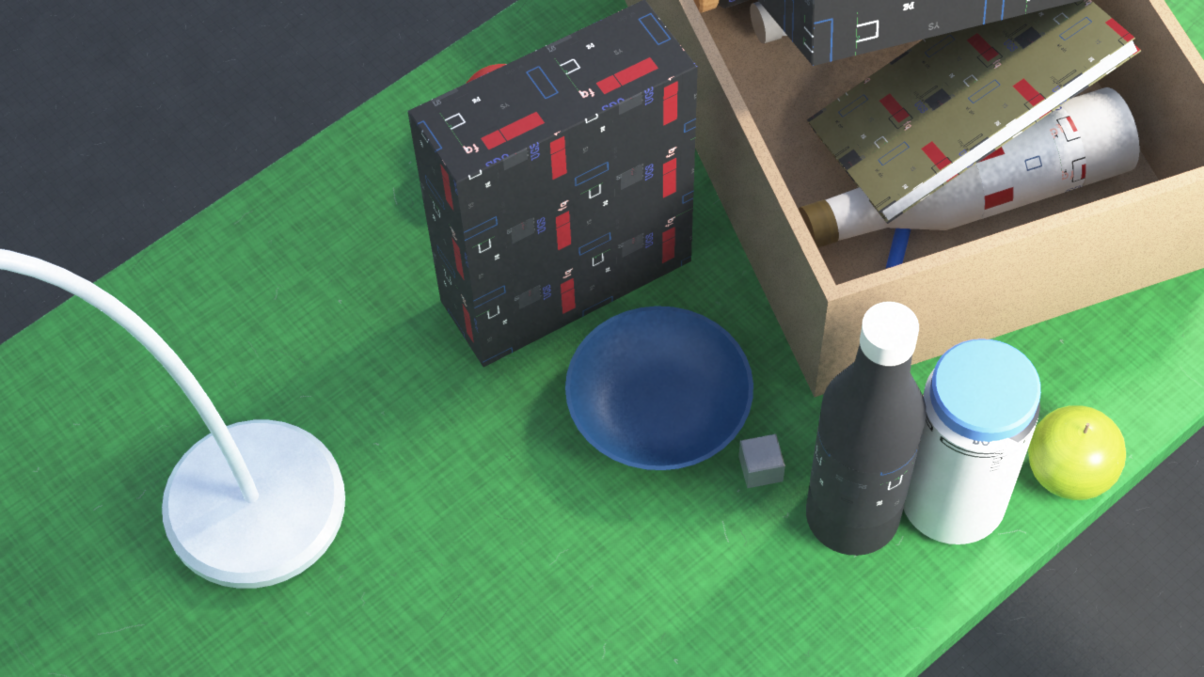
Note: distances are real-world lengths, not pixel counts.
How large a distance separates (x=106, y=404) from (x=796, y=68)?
54.2 cm

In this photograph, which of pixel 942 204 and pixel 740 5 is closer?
pixel 942 204

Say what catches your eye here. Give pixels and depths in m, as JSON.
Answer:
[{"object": "bottle", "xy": [1006, 174], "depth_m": 1.324}, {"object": "cube", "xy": [761, 461], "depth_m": 1.258}]

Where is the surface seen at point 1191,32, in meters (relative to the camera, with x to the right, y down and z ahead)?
(0.431, -0.224, 1.456)

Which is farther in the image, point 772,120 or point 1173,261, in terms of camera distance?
point 772,120

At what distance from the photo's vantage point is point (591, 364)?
4.282 feet

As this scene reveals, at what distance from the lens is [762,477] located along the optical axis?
1.264 metres

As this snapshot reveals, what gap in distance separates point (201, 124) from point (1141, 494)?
1.079 meters

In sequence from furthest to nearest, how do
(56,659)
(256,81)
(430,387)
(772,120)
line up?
(256,81)
(772,120)
(430,387)
(56,659)

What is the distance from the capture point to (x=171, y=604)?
4.077 ft

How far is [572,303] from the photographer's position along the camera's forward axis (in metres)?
1.320

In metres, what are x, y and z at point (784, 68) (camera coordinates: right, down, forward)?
(0.133, -0.196, 1.443)

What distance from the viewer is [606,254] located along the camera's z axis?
1.294 m

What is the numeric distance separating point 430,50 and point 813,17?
1065 mm

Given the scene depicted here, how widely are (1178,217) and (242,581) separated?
637 millimetres

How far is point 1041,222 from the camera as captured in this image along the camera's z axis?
1230 millimetres

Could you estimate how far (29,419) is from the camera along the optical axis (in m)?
1.312

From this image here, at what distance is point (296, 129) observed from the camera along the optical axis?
7.216 feet
